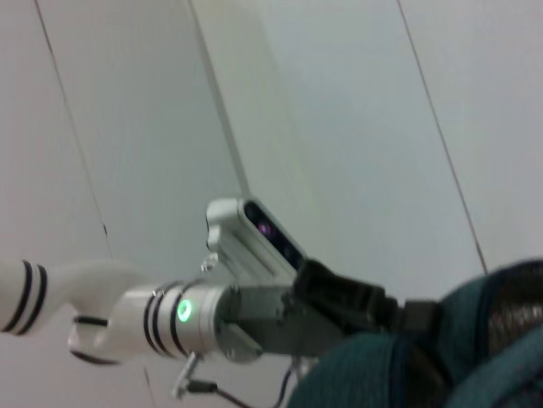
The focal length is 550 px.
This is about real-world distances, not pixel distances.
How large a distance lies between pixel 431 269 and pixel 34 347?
861 millimetres

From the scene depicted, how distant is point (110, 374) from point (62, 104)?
2.016 feet

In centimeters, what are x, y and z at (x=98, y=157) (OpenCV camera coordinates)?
(-39.8, -10.8, 129.4)

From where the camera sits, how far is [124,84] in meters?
1.335

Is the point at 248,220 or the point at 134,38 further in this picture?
the point at 134,38

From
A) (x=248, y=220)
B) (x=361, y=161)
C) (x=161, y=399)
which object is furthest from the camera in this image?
(x=161, y=399)

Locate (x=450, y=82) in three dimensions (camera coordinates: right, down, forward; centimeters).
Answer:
(20.4, -13.8, 63.0)

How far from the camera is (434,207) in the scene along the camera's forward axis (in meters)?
0.717

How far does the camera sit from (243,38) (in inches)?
44.17

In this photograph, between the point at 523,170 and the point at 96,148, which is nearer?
the point at 523,170

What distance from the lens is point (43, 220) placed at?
1242 mm

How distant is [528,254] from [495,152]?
4.53 inches

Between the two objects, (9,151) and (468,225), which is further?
(9,151)

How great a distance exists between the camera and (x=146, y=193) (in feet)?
4.289

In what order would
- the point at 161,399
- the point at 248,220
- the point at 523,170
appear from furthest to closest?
the point at 161,399
the point at 523,170
the point at 248,220

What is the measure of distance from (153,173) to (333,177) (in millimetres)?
542

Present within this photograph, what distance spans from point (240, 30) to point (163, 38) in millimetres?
321

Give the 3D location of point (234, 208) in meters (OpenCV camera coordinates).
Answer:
(-0.027, 0.003, 0.405)

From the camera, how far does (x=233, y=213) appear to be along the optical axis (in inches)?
15.94

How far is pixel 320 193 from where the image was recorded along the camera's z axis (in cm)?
99.6

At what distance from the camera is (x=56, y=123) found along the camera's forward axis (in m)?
1.283

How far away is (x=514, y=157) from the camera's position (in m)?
0.578

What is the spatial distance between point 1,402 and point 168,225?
49.6cm
